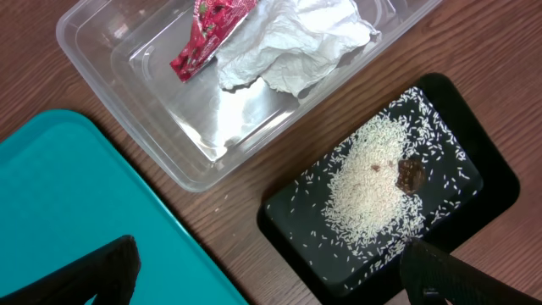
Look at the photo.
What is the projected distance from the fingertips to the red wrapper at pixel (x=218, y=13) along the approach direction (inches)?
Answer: 9.7 in
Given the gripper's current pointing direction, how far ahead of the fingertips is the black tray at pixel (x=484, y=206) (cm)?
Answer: 21.5 cm
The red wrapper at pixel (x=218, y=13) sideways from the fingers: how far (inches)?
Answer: Left by 2.1 in
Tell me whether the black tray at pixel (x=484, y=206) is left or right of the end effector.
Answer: Right
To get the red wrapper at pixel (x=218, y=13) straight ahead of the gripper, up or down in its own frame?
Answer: Up
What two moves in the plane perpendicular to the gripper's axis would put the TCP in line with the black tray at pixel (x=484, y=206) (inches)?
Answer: Right by 10.7 in; down by 5.3 in
